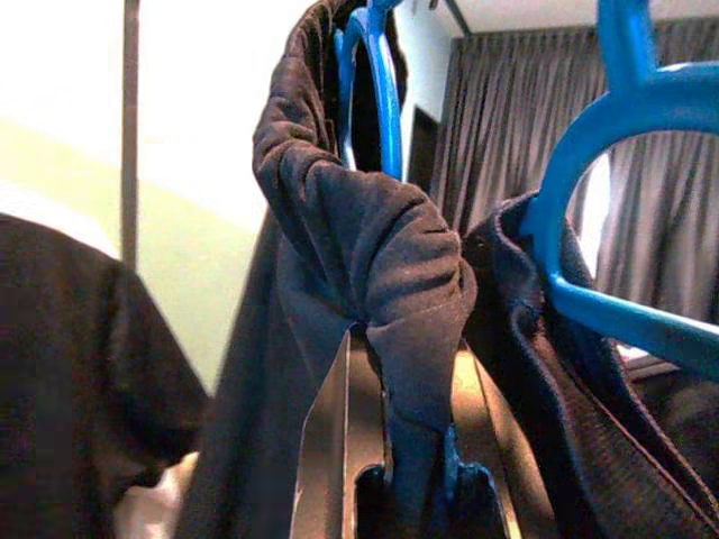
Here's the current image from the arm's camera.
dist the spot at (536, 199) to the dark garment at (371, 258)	3.7 centimeters
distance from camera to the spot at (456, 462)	6.5 centimeters
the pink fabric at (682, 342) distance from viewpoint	No pink fabric visible
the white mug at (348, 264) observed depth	Not in the image
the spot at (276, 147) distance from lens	12.0 centimeters
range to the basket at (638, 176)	Not in view
